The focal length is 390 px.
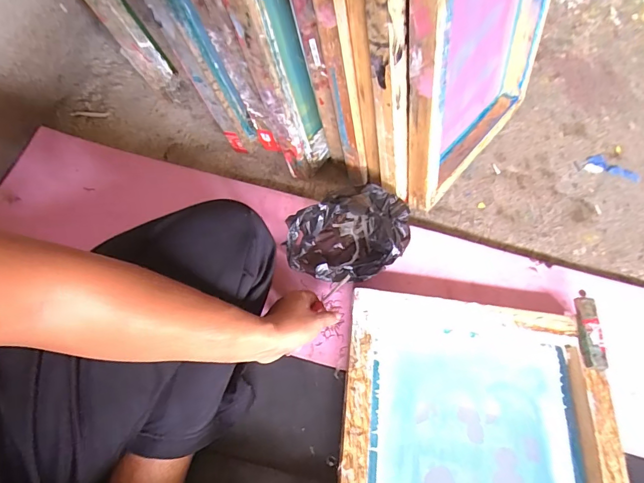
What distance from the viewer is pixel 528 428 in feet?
1.840

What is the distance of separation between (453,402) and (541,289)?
0.249 m

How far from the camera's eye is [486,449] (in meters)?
0.546

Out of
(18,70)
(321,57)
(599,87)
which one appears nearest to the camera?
(321,57)

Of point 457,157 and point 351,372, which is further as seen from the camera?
point 457,157

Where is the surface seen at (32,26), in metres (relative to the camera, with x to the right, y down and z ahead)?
(-0.475, -0.353, 0.644)

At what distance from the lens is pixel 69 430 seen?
40.6 cm

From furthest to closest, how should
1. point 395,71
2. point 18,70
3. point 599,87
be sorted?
point 599,87 > point 18,70 > point 395,71

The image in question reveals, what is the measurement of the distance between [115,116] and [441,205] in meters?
0.653

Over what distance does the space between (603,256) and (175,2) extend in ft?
2.661

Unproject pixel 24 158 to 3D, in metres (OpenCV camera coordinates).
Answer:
(-0.493, -0.138, 0.651)

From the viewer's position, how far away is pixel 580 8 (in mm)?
982

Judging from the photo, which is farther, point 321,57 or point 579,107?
point 579,107

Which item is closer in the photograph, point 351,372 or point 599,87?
point 351,372

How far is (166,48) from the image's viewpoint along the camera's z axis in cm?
70.3

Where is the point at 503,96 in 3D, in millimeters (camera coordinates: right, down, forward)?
(368, -293, 796)

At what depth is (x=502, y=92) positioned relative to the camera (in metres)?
0.793

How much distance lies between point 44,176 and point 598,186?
101.1cm

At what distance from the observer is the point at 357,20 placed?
495mm

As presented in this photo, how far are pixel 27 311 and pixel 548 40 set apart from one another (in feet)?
3.698

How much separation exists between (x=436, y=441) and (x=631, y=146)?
725 millimetres

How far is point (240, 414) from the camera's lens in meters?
0.548

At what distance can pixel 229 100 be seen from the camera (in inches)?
25.87
